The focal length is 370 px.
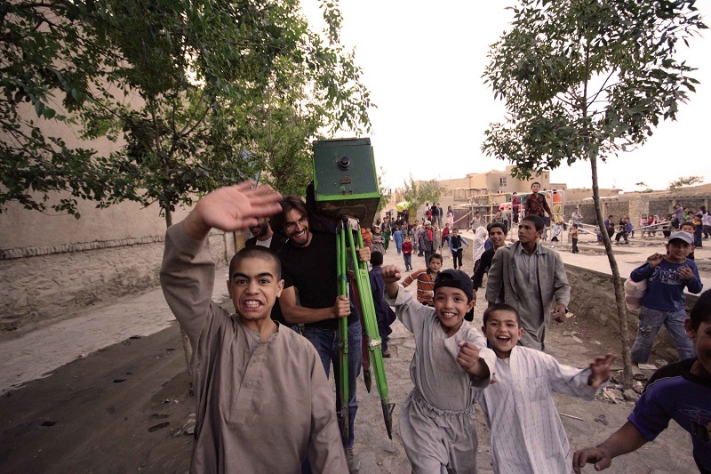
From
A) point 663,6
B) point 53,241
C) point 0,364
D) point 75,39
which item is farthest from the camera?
point 53,241

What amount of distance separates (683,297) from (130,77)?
257 inches

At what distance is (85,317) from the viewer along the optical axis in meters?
7.73

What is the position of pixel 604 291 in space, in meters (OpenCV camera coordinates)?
(4.18, 0.91, 6.26)

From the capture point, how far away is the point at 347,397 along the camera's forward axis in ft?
8.09

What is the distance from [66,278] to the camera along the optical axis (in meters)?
7.82

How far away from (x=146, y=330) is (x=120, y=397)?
9.55 ft

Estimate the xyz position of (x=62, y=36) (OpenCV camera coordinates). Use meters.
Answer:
(-2.67, -1.82, 3.40)

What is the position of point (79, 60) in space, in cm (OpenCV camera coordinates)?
(-259, -166, 351)

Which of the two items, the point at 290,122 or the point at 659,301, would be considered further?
the point at 290,122

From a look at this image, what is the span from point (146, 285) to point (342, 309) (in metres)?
10.0

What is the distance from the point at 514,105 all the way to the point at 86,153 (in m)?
4.89

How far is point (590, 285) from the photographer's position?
669 centimetres

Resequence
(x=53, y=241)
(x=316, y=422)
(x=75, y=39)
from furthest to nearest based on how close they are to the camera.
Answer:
(x=53, y=241) > (x=75, y=39) > (x=316, y=422)

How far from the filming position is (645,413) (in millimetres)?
1597

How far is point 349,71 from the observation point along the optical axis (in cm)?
482

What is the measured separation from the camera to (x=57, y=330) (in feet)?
22.7

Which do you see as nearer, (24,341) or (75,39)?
(75,39)

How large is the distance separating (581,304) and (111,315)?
941 centimetres

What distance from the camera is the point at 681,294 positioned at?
4.05 m

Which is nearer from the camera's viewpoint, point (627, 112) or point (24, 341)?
point (627, 112)

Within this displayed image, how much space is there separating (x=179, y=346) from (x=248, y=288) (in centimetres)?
514

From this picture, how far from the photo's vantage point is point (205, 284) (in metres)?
1.43
